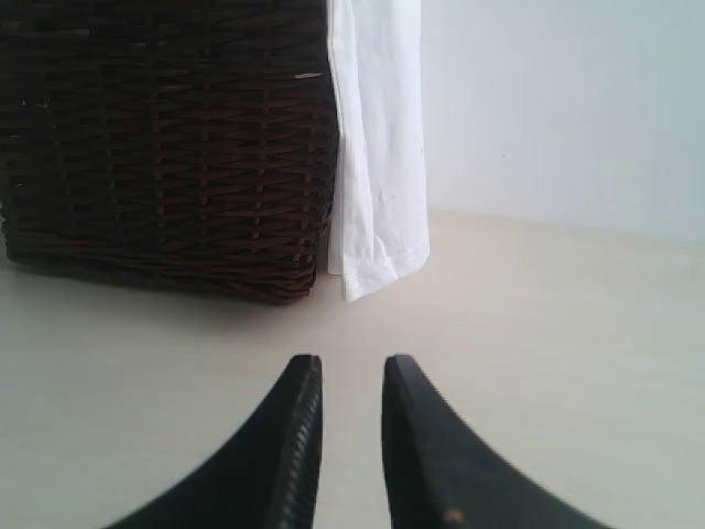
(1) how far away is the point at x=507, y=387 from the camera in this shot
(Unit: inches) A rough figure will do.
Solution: The camera is 16 in from the point at x=507, y=387.
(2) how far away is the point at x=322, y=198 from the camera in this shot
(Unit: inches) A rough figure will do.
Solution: The camera is 17 in from the point at x=322, y=198.
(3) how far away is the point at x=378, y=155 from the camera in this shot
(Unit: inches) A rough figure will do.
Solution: The camera is 14 in from the point at x=378, y=155.
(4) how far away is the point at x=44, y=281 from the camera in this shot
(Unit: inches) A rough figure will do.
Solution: The camera is 19 in from the point at x=44, y=281.
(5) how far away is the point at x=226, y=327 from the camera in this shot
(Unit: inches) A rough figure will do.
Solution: The camera is 17 in from the point at x=226, y=327.
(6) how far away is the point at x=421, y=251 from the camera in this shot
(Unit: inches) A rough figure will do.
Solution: The camera is 16 in from the point at x=421, y=251.
